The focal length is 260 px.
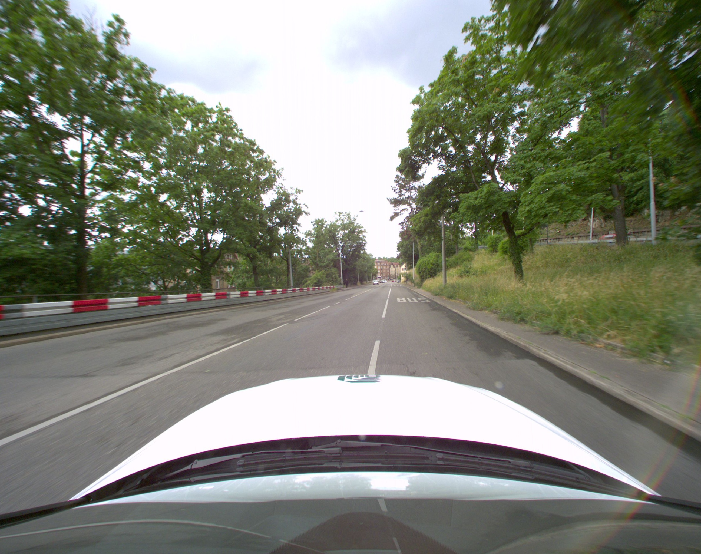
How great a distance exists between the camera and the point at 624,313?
551cm

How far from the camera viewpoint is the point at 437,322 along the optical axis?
948cm

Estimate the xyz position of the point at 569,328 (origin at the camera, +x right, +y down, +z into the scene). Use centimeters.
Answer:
(501, 123, 615)

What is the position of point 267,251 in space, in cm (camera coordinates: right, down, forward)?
(-897, -246, 2686)

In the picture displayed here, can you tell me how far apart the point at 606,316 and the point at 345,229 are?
54.0 m

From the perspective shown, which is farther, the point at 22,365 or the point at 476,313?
the point at 476,313

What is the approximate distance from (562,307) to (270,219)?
75.3 feet

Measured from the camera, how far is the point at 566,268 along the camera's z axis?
20219 millimetres

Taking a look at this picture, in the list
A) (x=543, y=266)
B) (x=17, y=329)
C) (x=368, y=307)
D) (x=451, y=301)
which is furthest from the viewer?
(x=543, y=266)

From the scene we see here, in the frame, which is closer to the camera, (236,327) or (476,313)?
(236,327)

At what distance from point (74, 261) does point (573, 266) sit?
27.4 metres

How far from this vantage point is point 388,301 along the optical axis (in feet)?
60.4

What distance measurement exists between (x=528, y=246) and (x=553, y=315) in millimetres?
26714

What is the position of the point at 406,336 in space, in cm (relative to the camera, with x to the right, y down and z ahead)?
(137, 161, 703)

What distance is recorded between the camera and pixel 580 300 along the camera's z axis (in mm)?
6689

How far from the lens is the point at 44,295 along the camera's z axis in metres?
8.00

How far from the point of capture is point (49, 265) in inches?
351

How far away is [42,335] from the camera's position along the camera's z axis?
6.31 meters

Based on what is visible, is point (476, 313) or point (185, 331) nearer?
point (185, 331)

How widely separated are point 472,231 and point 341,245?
3451 centimetres

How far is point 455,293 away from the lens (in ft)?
58.8

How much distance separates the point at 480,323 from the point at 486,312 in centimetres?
271

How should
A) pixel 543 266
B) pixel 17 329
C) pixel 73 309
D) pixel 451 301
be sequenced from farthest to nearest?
pixel 543 266
pixel 451 301
pixel 73 309
pixel 17 329
